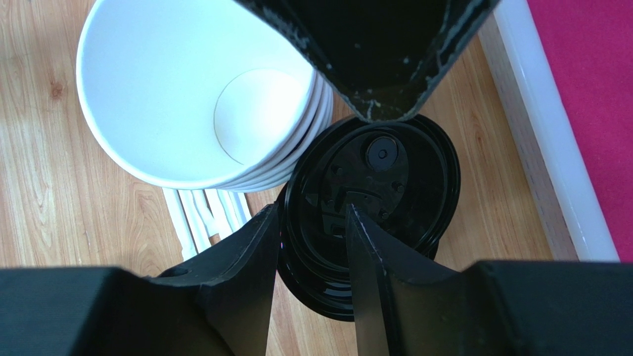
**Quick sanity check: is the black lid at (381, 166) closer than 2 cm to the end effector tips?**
no

